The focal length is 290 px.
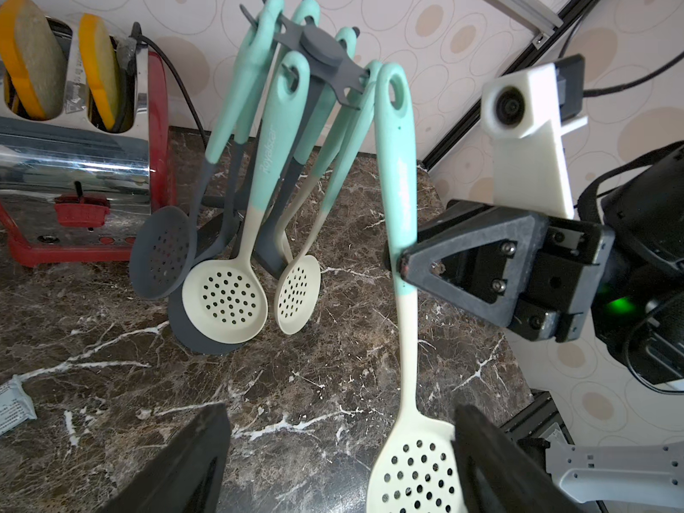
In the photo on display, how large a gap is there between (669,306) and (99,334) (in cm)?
58.9

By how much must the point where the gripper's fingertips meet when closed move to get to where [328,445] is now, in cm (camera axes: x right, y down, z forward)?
(-2.2, 23.2, 36.2)

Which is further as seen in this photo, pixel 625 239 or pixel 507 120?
pixel 625 239

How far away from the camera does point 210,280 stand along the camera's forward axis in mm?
340

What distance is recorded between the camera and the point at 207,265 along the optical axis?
32.6 cm

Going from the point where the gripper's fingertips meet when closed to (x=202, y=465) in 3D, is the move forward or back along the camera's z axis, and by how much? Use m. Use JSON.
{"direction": "back", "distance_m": 0.018}

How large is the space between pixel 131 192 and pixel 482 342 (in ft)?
2.509

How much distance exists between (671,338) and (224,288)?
402 millimetres

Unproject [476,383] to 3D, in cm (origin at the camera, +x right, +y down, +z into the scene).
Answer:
(30.7, 27.2, 65.7)

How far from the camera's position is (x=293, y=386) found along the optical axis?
1.545 ft

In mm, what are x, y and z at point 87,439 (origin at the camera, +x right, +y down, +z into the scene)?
(-301, 203, 337)

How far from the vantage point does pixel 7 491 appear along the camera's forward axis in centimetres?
29.4

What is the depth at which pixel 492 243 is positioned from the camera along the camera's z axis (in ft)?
0.570

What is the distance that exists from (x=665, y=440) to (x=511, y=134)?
0.815m

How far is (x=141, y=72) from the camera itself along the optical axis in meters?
0.357

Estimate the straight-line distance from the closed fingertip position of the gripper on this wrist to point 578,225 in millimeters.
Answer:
165

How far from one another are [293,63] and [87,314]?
0.432 metres

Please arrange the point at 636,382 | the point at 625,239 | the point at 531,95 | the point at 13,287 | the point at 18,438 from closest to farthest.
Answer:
the point at 531,95
the point at 625,239
the point at 18,438
the point at 13,287
the point at 636,382

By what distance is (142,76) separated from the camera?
0.355 meters

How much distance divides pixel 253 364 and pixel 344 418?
17.7 cm

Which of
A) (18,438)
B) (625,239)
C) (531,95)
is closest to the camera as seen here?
(531,95)

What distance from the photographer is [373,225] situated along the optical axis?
2.372 feet

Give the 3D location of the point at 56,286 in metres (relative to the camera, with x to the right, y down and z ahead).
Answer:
(-0.385, 0.038, 0.383)

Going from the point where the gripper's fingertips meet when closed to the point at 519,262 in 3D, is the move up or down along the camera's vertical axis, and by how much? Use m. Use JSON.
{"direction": "up", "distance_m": 0.047}

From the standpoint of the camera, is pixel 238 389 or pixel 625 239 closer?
pixel 625 239

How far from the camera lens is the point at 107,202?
332 millimetres
